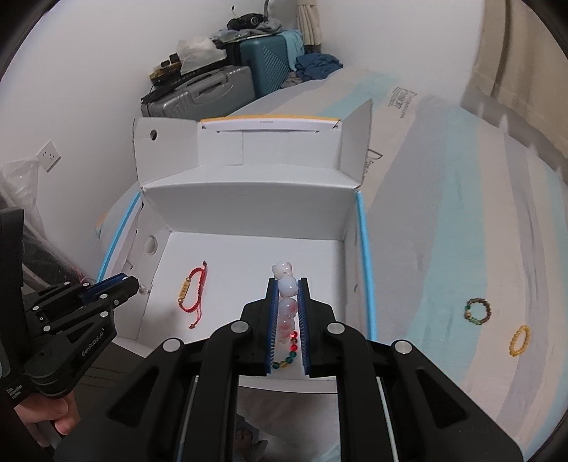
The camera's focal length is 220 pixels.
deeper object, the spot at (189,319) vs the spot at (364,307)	the spot at (189,319)
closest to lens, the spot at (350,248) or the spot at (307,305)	the spot at (307,305)
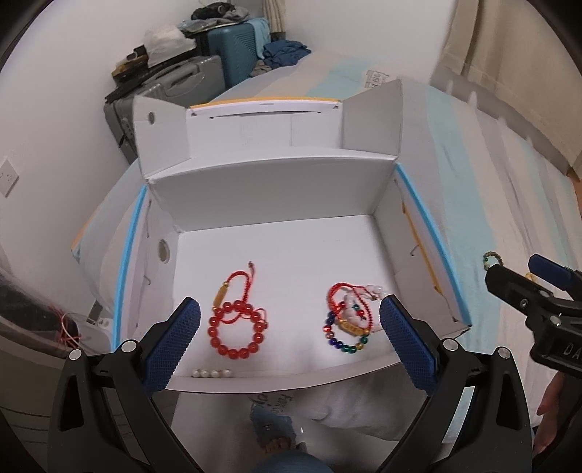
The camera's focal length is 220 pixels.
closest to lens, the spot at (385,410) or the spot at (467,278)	the spot at (385,410)
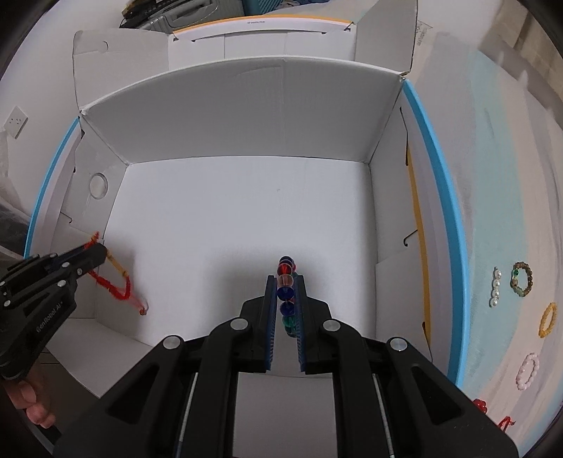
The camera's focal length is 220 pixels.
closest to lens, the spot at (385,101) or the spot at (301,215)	the spot at (385,101)
